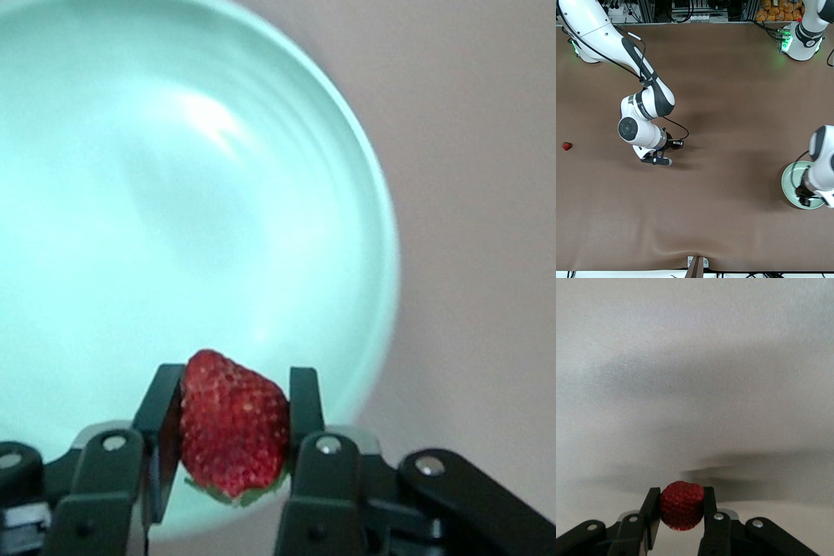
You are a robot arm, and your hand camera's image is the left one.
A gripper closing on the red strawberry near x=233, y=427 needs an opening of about 1.0 inches.
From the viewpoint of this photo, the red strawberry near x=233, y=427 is 5.1 inches away.
